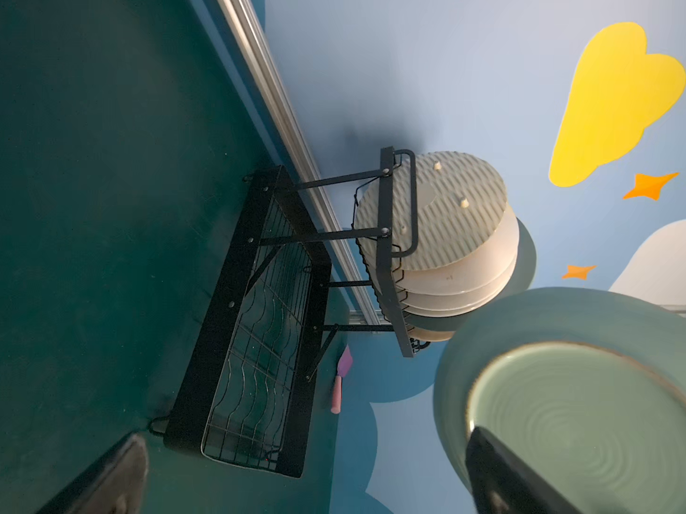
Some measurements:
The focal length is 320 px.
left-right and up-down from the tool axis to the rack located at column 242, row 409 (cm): left: 9.4, down: 32.5
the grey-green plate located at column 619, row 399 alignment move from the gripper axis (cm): right: 20.0, down: 7.4
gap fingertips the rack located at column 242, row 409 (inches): 17.4
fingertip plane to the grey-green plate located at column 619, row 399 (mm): 78
